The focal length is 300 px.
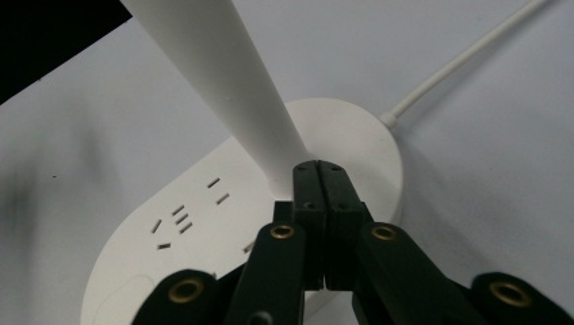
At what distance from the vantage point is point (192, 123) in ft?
0.786

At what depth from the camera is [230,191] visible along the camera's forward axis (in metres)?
0.156

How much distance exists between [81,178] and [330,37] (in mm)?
242

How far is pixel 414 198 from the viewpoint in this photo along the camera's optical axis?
155mm

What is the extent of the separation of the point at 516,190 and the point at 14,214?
1.213 feet

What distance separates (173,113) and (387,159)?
19.1cm

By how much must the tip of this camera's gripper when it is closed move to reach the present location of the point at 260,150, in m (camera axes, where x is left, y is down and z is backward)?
(0.018, -0.010, 0.009)

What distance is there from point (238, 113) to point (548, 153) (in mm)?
153

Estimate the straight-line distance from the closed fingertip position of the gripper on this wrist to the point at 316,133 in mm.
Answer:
50

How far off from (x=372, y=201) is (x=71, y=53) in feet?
1.538

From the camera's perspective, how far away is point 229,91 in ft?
0.280

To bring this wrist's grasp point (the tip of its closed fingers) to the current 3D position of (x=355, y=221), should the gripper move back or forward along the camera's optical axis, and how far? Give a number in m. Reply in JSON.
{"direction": "back", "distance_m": 0.039}

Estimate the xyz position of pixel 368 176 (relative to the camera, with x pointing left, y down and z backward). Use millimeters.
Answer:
(-38, 7, -135)

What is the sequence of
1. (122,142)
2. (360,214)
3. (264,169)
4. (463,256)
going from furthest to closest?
(122,142)
(463,256)
(264,169)
(360,214)

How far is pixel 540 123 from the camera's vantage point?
15.2cm

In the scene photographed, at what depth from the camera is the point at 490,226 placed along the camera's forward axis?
0.449 ft

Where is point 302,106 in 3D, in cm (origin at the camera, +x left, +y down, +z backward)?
(-0.9, -3.2, -17.0)

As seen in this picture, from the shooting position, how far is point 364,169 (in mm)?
138

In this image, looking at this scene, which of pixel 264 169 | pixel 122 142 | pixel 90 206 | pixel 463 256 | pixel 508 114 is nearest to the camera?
pixel 264 169

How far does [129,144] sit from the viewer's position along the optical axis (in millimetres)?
254

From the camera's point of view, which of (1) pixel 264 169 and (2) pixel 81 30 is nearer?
(1) pixel 264 169

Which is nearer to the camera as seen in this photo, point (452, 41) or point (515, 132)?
point (515, 132)

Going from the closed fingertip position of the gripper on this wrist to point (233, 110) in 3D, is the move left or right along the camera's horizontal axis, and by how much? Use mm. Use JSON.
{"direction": "left", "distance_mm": 25}

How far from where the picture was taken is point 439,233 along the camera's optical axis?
14.3 cm

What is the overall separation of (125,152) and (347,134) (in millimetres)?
196

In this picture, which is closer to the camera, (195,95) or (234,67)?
(234,67)

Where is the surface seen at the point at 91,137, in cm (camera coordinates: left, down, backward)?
(18.5, -2.4, -27.7)
